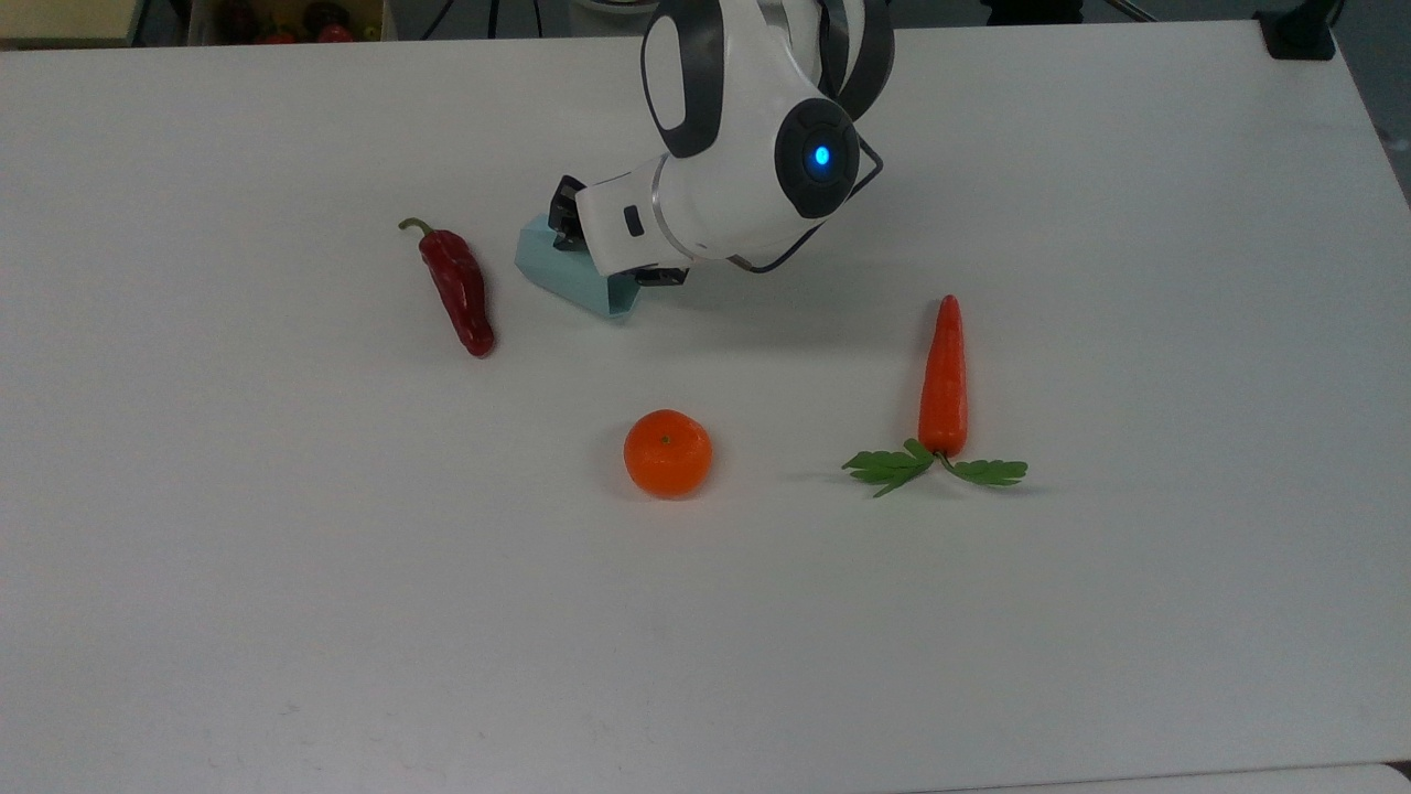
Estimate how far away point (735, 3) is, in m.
0.617
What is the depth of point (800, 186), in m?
0.601
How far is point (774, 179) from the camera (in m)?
0.596
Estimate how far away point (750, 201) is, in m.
0.614
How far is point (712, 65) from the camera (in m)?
0.615
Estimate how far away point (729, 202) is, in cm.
62.7
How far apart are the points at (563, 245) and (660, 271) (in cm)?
9.7
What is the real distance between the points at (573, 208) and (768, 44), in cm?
25.6
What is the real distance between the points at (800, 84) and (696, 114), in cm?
6.9
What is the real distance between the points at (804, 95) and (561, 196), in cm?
26.6
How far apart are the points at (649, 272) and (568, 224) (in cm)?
8.2
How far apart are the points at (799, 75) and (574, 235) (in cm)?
29.8
